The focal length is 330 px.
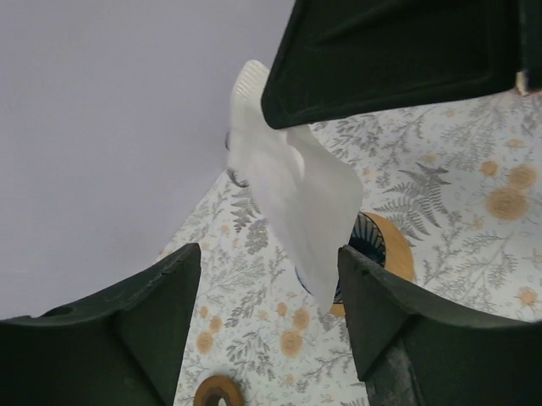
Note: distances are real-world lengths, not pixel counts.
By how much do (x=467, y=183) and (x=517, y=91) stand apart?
0.491 ft

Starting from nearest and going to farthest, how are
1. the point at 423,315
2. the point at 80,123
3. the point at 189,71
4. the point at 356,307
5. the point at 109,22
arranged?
the point at 423,315
the point at 356,307
the point at 109,22
the point at 80,123
the point at 189,71

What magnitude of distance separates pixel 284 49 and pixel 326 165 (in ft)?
0.18

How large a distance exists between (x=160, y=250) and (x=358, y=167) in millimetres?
477

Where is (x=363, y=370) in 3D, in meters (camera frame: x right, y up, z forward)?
(0.029, -0.052, 0.104)

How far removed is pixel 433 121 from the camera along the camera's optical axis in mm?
517

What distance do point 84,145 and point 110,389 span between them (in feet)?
1.78

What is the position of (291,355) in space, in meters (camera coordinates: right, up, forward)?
(0.031, -0.235, 0.517)

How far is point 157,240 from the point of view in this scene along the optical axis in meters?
0.73

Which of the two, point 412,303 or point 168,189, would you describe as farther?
point 168,189

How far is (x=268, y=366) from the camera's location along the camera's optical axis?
531mm

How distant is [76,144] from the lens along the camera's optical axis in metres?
0.52

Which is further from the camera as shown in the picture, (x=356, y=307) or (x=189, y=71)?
(x=189, y=71)

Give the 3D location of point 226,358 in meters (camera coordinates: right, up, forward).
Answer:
(-0.080, -0.267, 0.576)

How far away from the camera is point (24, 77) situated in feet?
1.41

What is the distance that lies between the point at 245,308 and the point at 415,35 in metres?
0.56

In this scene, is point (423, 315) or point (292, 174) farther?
point (292, 174)

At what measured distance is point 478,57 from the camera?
7.1 centimetres

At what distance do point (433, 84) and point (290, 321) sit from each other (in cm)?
50.6

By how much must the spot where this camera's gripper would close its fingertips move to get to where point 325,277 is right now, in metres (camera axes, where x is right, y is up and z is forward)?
(0.029, -0.017, 0.021)

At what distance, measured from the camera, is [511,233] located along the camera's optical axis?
16.40 inches

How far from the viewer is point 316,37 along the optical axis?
0.10m

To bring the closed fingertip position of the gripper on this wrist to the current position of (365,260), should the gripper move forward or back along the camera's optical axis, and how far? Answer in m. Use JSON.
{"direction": "back", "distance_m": 0.033}

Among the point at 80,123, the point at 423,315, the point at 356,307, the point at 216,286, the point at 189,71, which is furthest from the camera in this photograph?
the point at 216,286

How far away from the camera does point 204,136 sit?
657 millimetres

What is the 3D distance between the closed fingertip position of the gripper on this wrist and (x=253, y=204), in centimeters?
50.6

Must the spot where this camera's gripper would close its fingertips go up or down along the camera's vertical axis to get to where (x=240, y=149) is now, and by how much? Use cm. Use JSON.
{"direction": "up", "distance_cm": 4.5}
